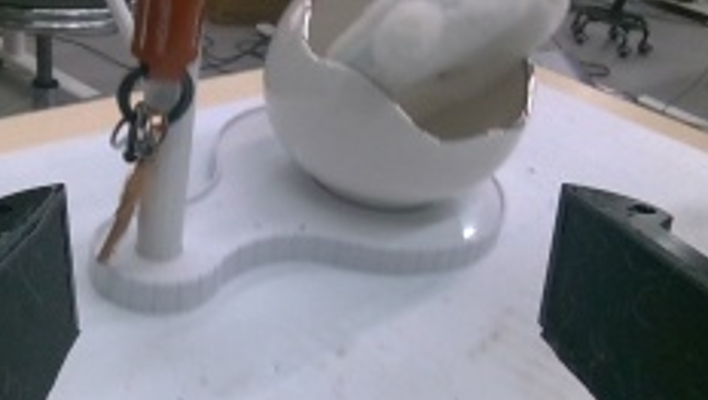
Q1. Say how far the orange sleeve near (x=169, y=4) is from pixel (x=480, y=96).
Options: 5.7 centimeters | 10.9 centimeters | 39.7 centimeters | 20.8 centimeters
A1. 20.8 centimeters

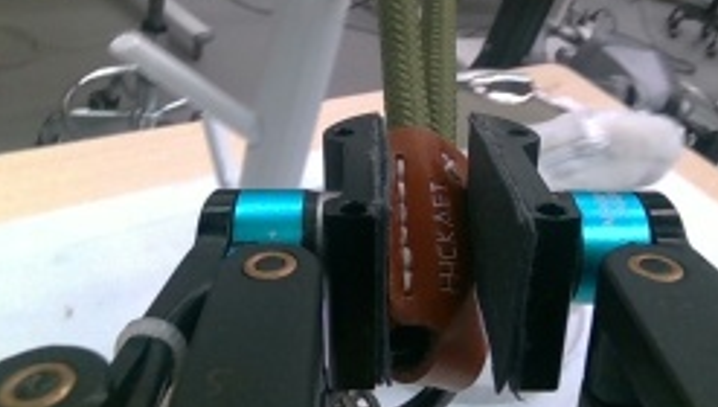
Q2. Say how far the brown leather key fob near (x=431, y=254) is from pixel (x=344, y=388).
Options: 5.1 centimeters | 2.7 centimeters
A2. 2.7 centimeters

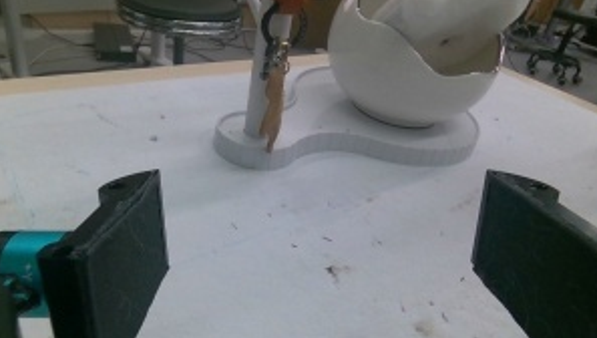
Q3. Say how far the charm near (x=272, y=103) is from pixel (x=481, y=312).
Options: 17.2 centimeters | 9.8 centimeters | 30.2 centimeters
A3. 17.2 centimeters

